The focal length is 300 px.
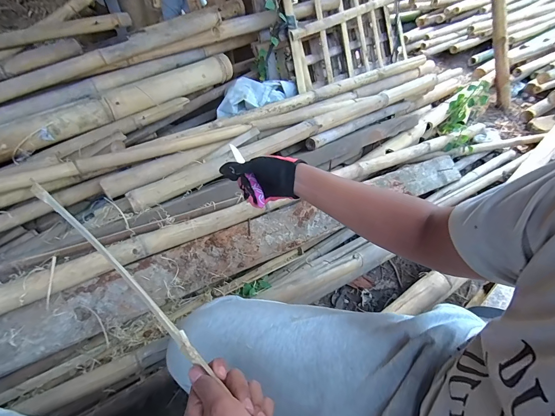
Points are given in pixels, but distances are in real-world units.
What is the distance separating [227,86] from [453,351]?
109.3 cm

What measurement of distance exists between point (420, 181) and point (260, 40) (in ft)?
2.769

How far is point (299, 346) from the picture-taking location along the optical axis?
1.346 ft

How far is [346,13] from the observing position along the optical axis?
128.4cm

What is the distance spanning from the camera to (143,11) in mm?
1159

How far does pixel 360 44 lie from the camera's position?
146.2 centimetres

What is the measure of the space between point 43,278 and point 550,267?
0.779m

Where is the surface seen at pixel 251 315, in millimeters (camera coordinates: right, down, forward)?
(-40, 168, 464)

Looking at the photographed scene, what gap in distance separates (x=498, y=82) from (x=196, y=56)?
5.789ft

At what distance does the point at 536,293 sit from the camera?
25.5cm

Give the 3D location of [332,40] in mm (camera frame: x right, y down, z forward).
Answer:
(243, -744, 1325)

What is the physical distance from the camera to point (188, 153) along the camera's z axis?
0.871m

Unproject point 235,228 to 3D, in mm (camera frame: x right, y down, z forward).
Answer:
(-115, 55, 821)

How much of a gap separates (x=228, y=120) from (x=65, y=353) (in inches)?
29.38

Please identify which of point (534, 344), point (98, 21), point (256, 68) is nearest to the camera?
point (534, 344)

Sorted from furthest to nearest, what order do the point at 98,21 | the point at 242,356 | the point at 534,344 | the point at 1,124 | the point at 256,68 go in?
the point at 256,68
the point at 98,21
the point at 1,124
the point at 242,356
the point at 534,344

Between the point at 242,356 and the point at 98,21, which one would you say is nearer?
the point at 242,356

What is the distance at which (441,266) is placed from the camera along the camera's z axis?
1.416 ft

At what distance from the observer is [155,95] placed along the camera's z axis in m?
0.943

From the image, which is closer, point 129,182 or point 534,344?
point 534,344

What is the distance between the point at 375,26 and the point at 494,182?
0.964m

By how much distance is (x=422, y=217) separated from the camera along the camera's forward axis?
0.445 metres

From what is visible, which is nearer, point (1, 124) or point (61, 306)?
point (61, 306)
